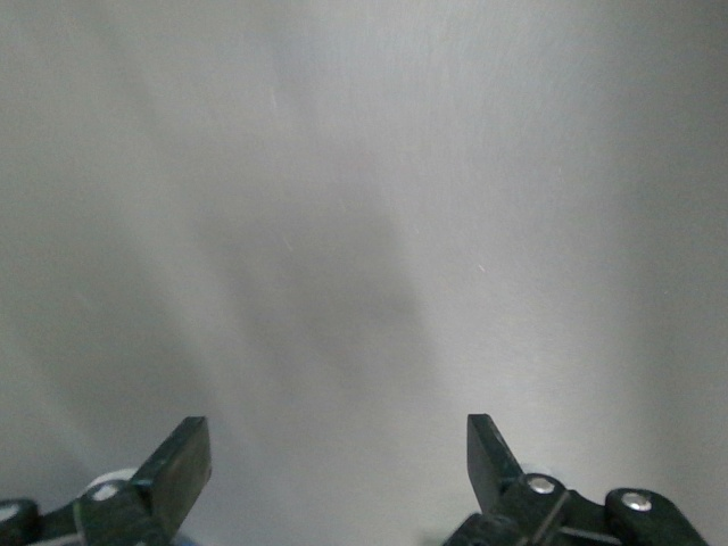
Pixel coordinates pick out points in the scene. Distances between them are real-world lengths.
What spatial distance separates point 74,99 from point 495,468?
1.058ft

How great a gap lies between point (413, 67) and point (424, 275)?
0.446 ft

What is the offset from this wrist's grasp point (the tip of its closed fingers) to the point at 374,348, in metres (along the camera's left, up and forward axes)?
(-0.016, 0.009, 0.170)

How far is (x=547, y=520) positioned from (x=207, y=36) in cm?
29.8

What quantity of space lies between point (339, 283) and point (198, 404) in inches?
6.16

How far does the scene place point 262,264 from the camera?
31.4 cm

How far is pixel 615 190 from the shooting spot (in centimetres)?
29.1

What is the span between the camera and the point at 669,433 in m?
0.352

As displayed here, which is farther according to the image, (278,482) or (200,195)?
(278,482)

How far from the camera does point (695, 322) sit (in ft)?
1.050

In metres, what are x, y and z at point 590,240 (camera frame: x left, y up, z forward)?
(-0.154, 0.026, 0.302)

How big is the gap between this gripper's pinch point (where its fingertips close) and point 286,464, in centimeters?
23.6

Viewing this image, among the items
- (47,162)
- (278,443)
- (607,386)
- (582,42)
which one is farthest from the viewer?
(278,443)

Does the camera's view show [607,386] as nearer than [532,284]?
No

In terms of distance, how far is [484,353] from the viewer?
1.091 ft

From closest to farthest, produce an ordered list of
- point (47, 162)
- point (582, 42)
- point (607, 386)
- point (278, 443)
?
point (582, 42) → point (47, 162) → point (607, 386) → point (278, 443)

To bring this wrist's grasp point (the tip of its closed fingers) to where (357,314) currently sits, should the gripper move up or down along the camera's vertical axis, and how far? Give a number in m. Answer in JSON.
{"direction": "up", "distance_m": 0.035}

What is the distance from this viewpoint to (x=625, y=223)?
0.298 m

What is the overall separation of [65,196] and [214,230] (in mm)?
105

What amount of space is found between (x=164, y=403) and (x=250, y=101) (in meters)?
0.244

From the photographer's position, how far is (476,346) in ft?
1.086

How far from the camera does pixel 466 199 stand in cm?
29.6

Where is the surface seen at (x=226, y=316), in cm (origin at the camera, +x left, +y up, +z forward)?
(10.5, -2.9, 32.8)

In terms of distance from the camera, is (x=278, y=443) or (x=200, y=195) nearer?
(x=200, y=195)

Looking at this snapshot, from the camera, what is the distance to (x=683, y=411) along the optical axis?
0.345 metres

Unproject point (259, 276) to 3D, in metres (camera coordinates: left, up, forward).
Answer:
(0.077, 0.001, 0.317)

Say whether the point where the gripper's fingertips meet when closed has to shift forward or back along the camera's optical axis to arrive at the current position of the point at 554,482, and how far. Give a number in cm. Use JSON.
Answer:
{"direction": "back", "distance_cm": 6.0}
